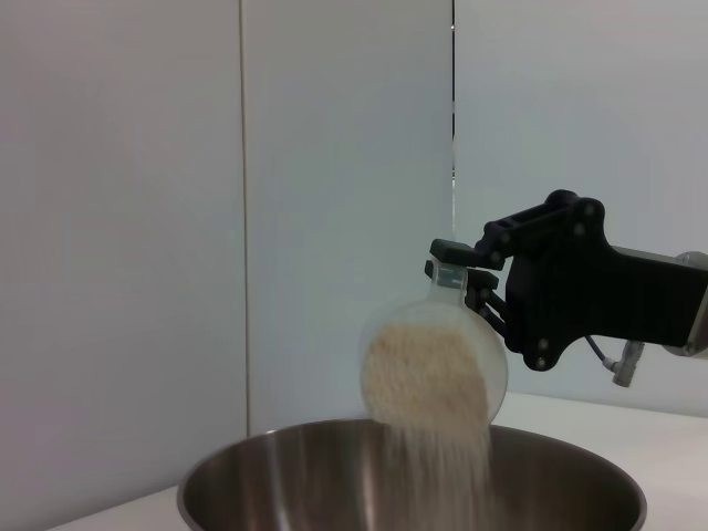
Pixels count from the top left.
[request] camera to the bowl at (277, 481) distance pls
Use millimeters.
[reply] 390 mm
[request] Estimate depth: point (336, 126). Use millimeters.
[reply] 757 mm
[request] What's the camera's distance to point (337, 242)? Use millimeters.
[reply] 759 mm
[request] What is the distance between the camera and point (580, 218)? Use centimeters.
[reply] 32.7 cm
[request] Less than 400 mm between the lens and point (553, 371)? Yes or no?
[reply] no
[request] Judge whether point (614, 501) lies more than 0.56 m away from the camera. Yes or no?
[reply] no
